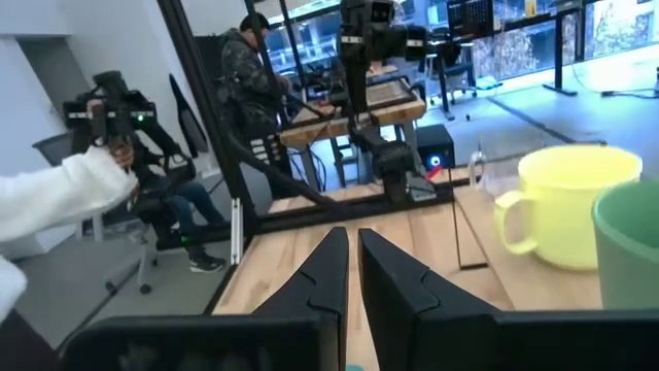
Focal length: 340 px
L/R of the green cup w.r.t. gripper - right
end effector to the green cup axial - 4.0 centimetres
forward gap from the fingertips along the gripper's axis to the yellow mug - 15.0 centimetres
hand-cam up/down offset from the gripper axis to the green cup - down 2.3 centimetres
